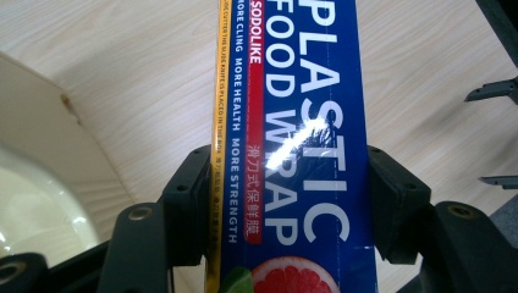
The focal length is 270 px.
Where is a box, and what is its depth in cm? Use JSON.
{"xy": [292, 245], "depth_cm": 8.1}
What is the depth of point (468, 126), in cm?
37.2
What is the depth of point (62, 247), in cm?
28.7
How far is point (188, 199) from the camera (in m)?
0.069
